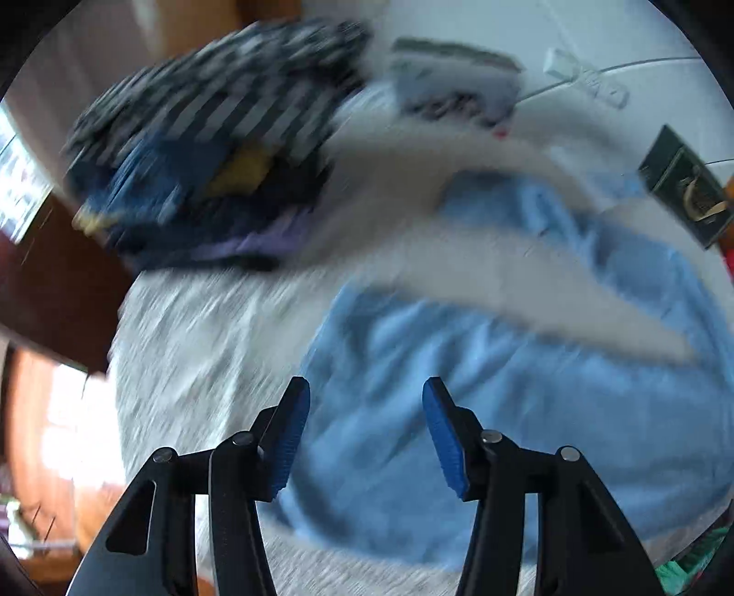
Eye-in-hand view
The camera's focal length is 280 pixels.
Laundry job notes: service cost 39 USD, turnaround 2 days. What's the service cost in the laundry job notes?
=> The service cost is 39 USD.
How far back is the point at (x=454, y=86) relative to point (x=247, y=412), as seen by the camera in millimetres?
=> 62
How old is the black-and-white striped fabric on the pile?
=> I can't tell its age from a photo.
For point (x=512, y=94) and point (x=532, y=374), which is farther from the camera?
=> point (x=512, y=94)
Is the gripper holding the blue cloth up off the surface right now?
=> No, the blue cloth is lying on the surface and the gripper jaws are open.
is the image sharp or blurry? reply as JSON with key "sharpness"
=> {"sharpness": "blurry"}
